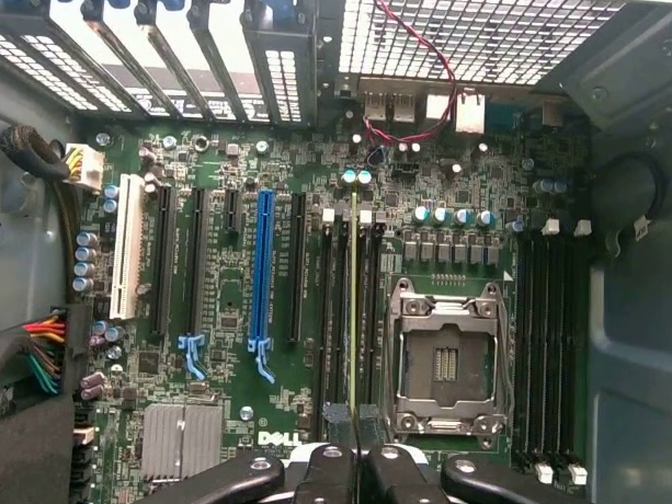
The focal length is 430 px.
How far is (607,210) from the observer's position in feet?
0.86

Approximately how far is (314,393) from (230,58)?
190 millimetres

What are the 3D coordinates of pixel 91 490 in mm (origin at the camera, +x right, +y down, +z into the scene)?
(-148, 144, 256)

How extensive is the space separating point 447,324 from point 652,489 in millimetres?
129

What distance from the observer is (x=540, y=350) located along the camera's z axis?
0.27 meters

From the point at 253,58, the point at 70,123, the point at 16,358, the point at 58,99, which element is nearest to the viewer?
the point at 253,58

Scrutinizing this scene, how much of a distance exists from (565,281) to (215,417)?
0.23 m

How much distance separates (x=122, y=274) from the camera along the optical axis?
0.25 metres

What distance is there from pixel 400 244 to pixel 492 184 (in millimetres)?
72

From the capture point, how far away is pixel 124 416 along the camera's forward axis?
25.9 cm

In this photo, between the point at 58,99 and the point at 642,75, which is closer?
the point at 642,75

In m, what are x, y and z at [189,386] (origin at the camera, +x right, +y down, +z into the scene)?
(-0.090, 0.082, 0.262)

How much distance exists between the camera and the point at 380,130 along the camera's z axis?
0.903ft

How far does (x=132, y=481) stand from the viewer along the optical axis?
0.843 feet

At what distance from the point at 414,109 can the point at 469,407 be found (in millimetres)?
186

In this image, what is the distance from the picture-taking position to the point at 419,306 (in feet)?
0.87

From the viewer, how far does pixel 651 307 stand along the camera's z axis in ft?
0.75

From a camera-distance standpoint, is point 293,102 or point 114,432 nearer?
point 293,102

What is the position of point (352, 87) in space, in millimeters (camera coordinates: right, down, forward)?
(10, -96, 252)

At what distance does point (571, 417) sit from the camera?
0.27m

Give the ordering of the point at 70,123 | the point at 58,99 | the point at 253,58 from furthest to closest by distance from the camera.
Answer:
the point at 70,123 > the point at 58,99 > the point at 253,58

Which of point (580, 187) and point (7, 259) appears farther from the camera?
point (580, 187)

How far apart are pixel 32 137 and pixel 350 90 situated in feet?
0.56
